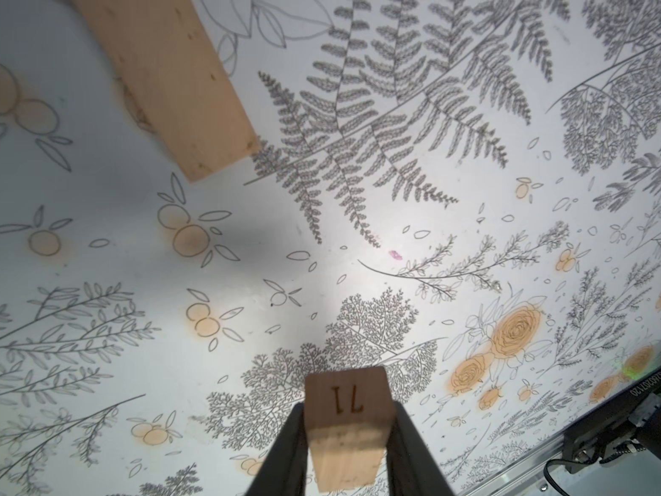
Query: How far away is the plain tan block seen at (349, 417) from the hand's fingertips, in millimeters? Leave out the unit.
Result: 12
